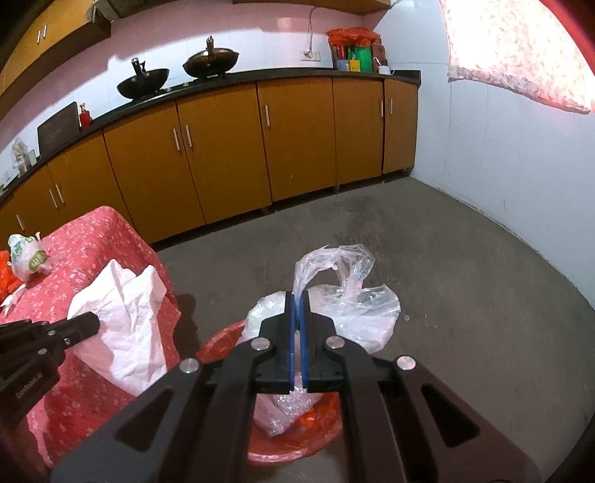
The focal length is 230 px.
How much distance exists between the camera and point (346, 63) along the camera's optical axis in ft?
4.150

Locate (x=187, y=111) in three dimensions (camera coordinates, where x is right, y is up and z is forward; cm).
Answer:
(-48.3, 58.7, 81.2)

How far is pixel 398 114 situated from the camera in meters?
1.253

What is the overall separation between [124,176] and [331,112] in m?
1.111

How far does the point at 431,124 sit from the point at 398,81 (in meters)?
0.394

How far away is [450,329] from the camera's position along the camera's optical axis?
60.3cm

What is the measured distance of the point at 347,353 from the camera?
72 millimetres

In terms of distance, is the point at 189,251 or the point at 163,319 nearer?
the point at 163,319

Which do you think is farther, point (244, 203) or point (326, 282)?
point (244, 203)

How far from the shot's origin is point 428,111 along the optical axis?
1220mm

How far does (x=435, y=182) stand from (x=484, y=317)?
1.161 metres

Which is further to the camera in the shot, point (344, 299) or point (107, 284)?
point (107, 284)

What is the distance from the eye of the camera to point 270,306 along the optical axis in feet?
0.467

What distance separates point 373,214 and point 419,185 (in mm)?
631

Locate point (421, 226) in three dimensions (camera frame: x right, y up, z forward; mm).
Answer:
(662, 87, 1080)

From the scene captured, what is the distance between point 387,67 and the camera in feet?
3.863

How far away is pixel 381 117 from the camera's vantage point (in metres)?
1.226

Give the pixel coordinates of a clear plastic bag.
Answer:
(349,297)
